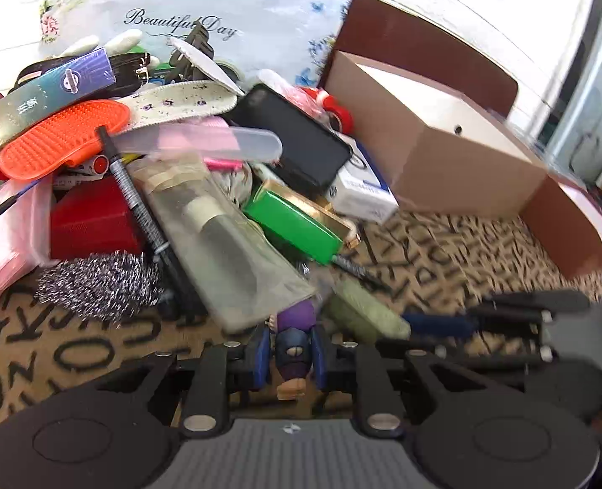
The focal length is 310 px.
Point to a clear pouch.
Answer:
(220, 232)

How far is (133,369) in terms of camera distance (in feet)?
0.254

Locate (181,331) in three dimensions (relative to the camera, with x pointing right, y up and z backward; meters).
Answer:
(-0.074, -0.053, -0.179)

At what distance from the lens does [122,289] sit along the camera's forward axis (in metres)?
0.157

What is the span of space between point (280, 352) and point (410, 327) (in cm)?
11.3

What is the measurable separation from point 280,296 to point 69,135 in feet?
0.627

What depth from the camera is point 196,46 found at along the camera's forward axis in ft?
0.852

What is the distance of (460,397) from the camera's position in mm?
62

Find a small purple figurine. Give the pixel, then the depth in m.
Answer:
[292, 341], 0.126 m

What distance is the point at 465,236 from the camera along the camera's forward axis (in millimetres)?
368

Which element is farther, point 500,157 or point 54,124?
point 500,157

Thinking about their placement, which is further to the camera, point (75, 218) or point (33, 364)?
point (75, 218)

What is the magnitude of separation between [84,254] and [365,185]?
9.78 inches

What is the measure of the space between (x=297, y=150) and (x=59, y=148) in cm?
20.9

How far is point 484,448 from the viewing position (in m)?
0.044

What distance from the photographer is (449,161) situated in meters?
0.310

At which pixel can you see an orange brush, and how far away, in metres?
(64, 144), 0.164 metres

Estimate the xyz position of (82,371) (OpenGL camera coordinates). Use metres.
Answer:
(-0.125, -0.071, -0.135)

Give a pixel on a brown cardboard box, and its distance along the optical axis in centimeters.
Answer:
[434, 156], 30.1 centimeters

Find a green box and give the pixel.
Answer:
(292,225)

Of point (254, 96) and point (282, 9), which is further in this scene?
point (282, 9)

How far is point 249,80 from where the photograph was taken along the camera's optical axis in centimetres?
44.1
